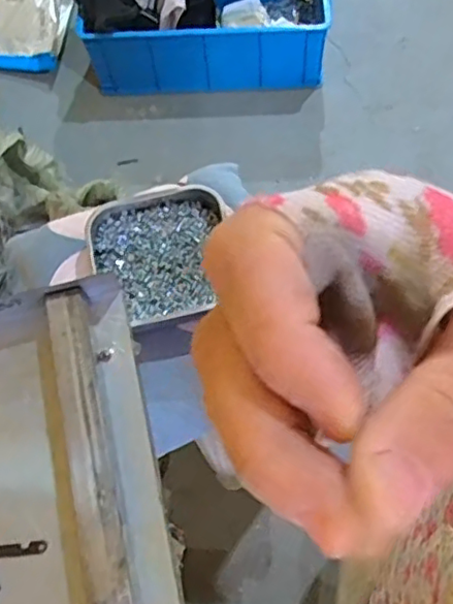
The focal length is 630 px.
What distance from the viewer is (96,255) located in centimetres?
81.8

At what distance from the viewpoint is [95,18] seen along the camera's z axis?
1.476m

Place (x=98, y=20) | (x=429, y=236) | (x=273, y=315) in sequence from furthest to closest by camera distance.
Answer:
(x=98, y=20) → (x=429, y=236) → (x=273, y=315)

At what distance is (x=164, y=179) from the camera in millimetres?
1562

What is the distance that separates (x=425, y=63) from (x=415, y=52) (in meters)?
0.041

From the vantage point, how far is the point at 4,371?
517mm

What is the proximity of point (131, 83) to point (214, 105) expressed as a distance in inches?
8.55

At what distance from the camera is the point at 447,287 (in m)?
0.142

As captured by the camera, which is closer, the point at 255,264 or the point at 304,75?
the point at 255,264

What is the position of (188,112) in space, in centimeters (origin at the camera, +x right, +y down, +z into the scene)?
(-9.7, -48.1, 159.1)

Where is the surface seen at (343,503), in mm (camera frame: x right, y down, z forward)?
(21, 37, 117)

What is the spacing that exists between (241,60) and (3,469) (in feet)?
4.159

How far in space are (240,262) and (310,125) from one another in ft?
5.140

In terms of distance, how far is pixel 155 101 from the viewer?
160.1 cm

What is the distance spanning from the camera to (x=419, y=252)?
0.143 m

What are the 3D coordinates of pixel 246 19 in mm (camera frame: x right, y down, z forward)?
(51, -735, 1616)

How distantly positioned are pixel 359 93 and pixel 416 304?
1.617m

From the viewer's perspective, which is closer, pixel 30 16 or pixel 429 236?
pixel 429 236

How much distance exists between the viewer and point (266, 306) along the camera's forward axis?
0.122 m

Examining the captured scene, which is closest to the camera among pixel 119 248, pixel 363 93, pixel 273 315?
pixel 273 315

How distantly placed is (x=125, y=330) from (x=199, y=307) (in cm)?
26.5

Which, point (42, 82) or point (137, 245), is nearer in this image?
point (137, 245)

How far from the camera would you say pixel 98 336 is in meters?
0.531
